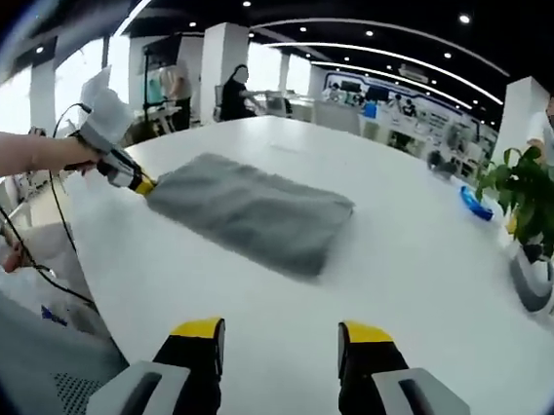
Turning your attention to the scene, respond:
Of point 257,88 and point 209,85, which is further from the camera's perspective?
point 257,88

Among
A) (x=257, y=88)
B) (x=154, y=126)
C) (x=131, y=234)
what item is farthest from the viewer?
(x=257, y=88)

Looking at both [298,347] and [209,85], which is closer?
[298,347]

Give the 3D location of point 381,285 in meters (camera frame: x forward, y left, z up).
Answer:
(0.204, -0.122, -0.089)

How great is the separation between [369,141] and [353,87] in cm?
472.6

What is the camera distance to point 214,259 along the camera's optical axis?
0.726 ft

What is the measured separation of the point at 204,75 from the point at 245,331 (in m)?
4.25

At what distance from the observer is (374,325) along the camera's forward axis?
0.16 meters

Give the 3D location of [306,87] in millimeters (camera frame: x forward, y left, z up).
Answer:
(5463, -888, 3680)

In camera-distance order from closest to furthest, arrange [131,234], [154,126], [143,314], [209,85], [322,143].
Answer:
[143,314], [131,234], [322,143], [154,126], [209,85]

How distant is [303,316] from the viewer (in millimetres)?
171

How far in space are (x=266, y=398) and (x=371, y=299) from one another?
5.72 inches

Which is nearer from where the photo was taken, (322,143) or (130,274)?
(130,274)

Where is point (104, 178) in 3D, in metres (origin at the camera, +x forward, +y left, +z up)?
(0.384, 0.434, 0.084)

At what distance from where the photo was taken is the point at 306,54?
479.9cm

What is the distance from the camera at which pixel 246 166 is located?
0.38 meters

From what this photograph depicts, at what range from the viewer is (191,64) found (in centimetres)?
333.2

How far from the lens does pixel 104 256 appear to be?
196mm

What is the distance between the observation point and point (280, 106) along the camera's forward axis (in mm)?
2551

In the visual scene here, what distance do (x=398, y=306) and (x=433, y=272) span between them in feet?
0.34

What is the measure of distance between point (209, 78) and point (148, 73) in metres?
2.14

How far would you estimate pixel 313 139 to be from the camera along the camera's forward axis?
77.6cm

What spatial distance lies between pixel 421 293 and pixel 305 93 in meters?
6.47
